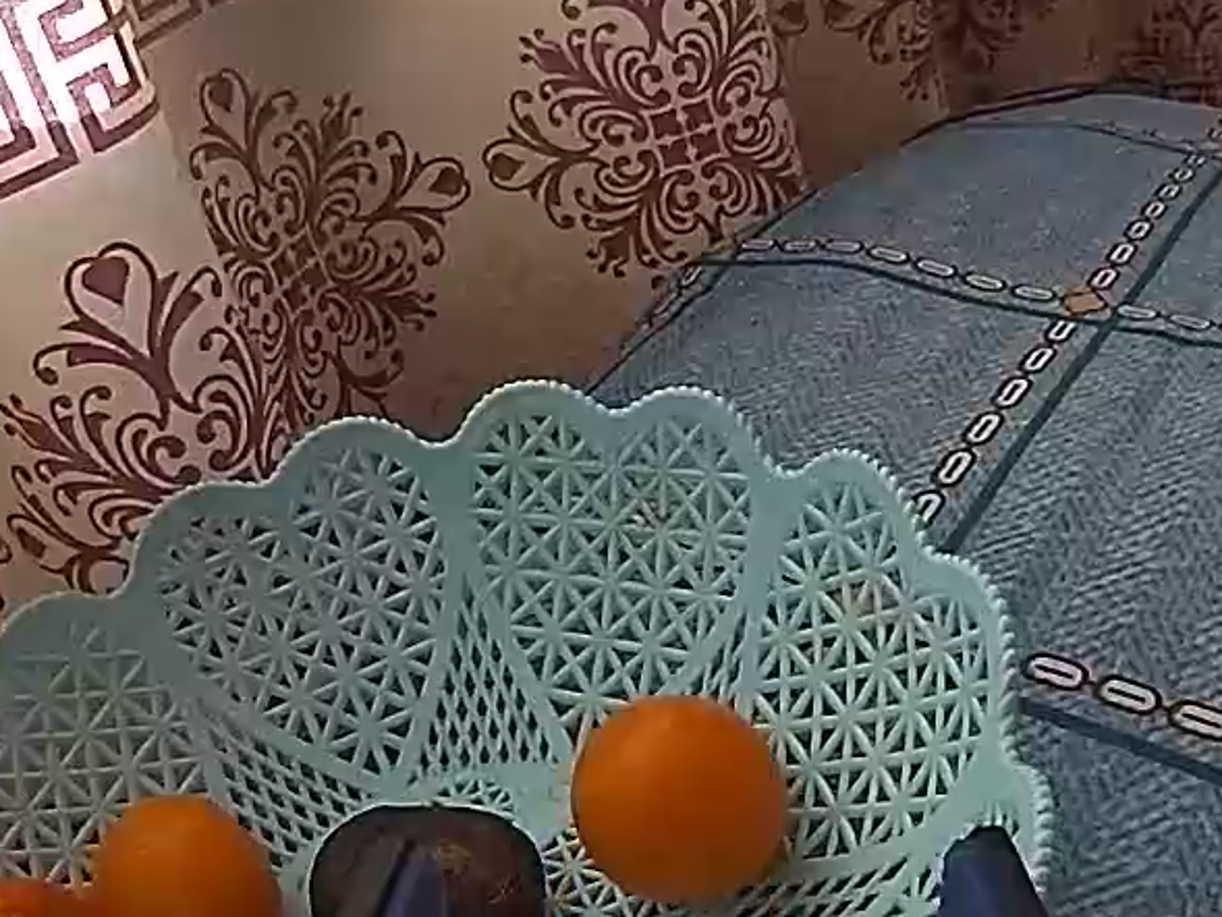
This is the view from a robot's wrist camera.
Input: A point further along the ray from the smooth orange fruit at (675, 783) past the dark fruit at (490, 868) lies on which side of the dark fruit at (490, 868), left or right?
(A) right
(B) left
Output: B
Input: Were the dark fruit at (490, 868) and the smooth orange fruit at (675, 783) swapped, would the camera then see the smooth orange fruit at (675, 783) to the left or right of the dark fruit at (490, 868)?
(A) right
(B) left
Output: B
